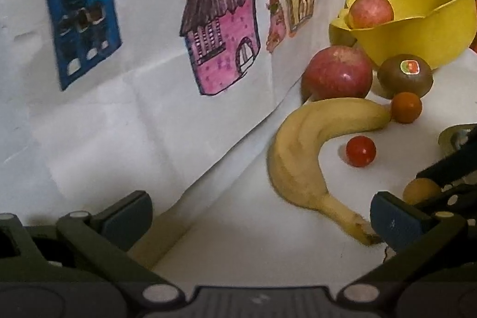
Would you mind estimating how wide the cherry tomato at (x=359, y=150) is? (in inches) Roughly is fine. roughly 1 in
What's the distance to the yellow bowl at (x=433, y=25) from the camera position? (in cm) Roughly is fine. Depth: 34 cm.
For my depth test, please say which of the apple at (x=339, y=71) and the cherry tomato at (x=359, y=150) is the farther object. The apple is the more distant one.
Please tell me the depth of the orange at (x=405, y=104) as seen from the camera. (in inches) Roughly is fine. Roughly 13 in.
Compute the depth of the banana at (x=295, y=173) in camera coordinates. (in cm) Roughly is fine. The depth is 23 cm.
